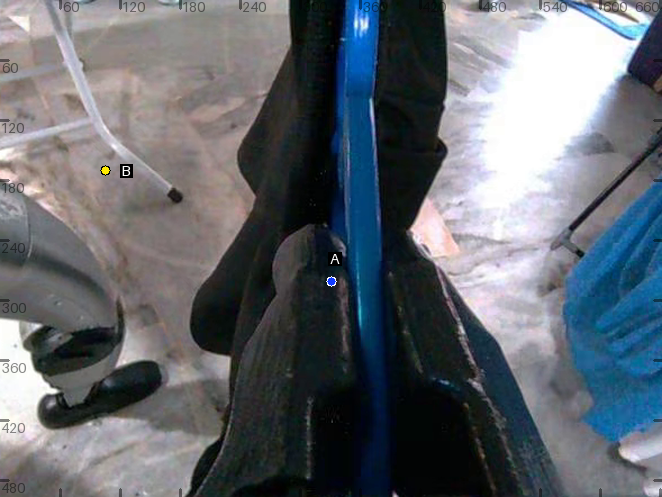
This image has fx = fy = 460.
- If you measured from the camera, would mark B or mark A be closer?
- Mark A is closer to the camera.
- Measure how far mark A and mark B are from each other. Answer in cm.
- I'd say 115 centimeters.
